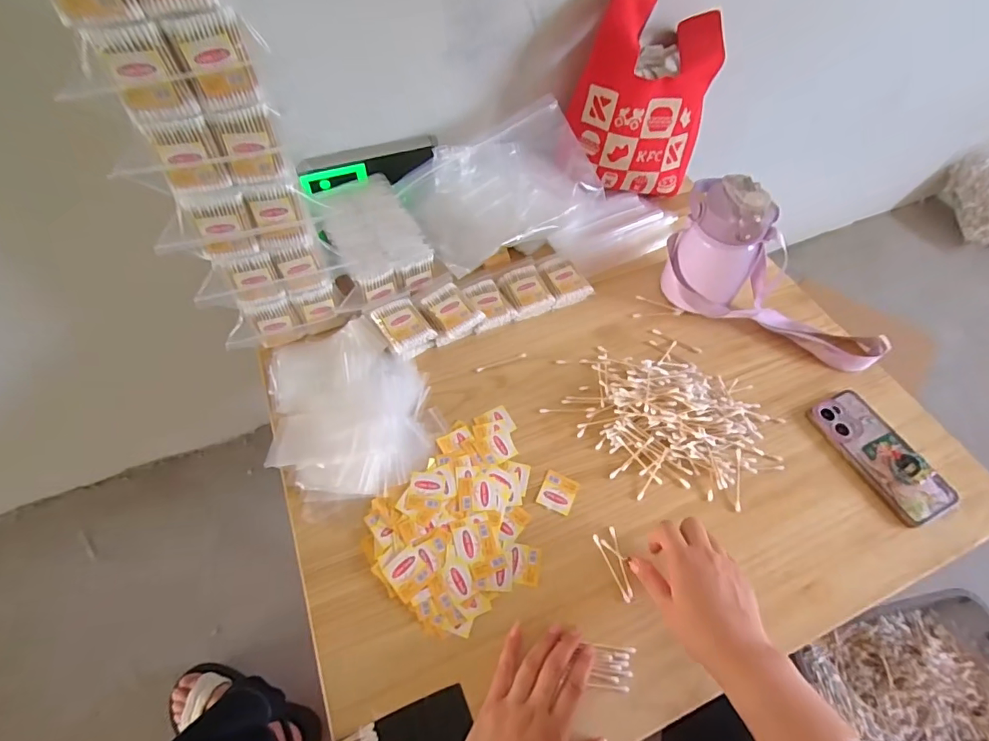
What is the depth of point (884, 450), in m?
0.56
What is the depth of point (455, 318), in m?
0.63
